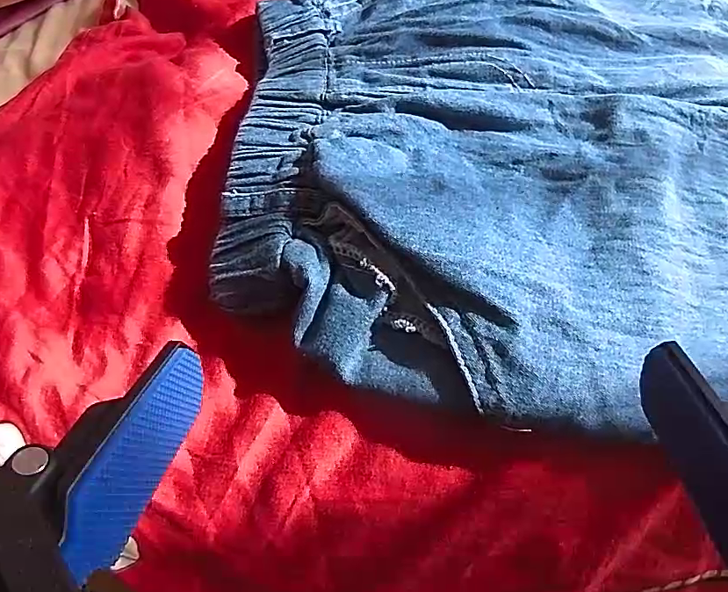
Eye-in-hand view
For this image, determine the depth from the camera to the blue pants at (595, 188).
About 203 millimeters from the camera.
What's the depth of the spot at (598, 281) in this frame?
Estimated at 179 millimeters.
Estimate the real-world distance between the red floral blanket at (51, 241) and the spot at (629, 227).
Straight line: 244 millimeters.
